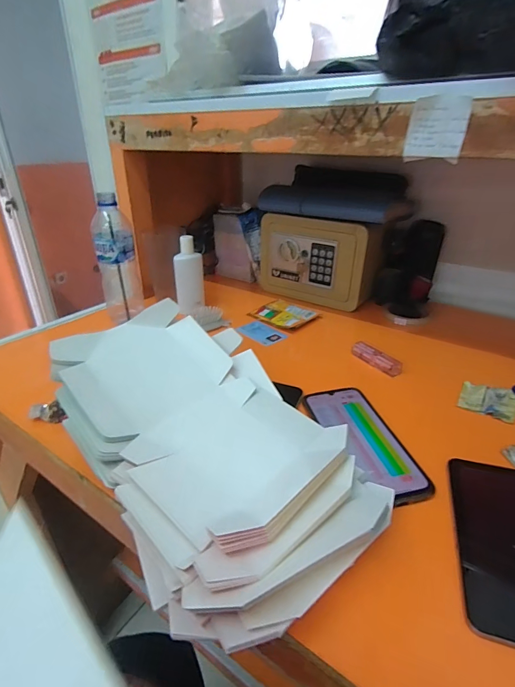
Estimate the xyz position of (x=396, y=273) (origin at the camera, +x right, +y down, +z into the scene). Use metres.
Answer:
(0.277, -0.140, 0.741)

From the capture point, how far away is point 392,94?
39.6cm

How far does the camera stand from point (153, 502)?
31.3 cm

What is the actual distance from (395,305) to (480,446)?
36.8cm

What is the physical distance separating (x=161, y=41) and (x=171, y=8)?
0.268 feet

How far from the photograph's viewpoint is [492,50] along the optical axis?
1.126 feet

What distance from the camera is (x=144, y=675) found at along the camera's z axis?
0.411 meters

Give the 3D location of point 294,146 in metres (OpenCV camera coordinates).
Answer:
(0.048, -0.255, 0.480)

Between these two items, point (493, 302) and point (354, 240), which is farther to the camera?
point (493, 302)

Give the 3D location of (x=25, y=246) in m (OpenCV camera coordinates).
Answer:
(-1.214, -0.507, 1.941)

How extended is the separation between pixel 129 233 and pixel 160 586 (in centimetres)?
53.6

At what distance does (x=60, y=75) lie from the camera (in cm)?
176.4

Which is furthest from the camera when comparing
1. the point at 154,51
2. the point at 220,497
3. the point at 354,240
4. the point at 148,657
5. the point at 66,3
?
the point at 66,3

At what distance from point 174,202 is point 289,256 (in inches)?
12.60

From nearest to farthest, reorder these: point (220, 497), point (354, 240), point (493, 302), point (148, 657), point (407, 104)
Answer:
point (220, 497)
point (407, 104)
point (148, 657)
point (354, 240)
point (493, 302)

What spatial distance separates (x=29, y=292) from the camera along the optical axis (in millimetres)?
2052

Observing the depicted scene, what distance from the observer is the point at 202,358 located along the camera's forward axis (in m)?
0.467

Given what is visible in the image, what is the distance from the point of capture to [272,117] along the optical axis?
18.76 inches

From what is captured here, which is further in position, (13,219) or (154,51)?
(13,219)

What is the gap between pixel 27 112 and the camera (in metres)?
1.715

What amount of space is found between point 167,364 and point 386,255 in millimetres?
533

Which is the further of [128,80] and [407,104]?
[128,80]

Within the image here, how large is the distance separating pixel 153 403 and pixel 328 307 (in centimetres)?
45.2
